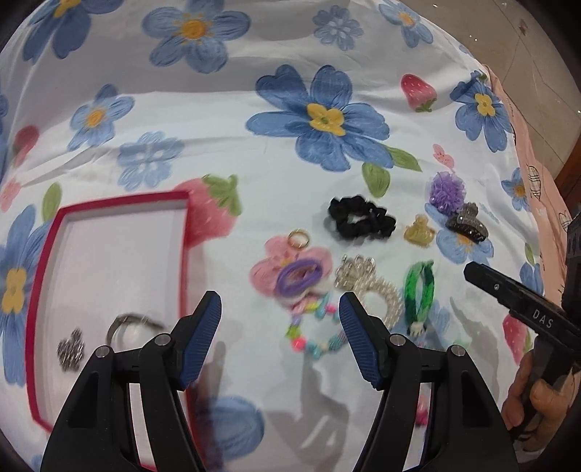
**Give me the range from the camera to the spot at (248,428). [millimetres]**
130 millimetres

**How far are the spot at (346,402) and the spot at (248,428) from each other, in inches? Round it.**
3 inches

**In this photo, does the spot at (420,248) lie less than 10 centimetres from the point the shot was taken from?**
no

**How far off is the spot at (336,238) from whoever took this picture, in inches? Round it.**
10 inches

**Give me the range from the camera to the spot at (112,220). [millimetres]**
227 millimetres

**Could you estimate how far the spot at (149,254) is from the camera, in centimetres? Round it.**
21 centimetres

